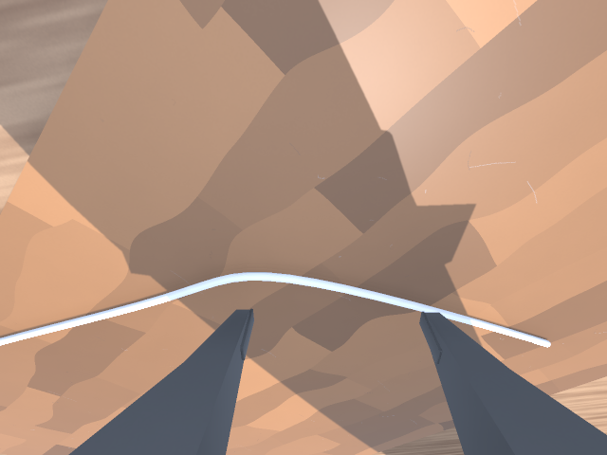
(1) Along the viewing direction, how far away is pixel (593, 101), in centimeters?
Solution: Close to 10.0 centimeters.
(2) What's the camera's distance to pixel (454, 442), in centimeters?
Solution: Depth: 29.4 centimeters.
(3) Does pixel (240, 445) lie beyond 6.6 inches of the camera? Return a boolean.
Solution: True
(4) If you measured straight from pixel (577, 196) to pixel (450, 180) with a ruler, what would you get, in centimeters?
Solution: It comes to 5.3 centimeters.
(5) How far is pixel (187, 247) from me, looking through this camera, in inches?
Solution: Looks like 5.2 inches.
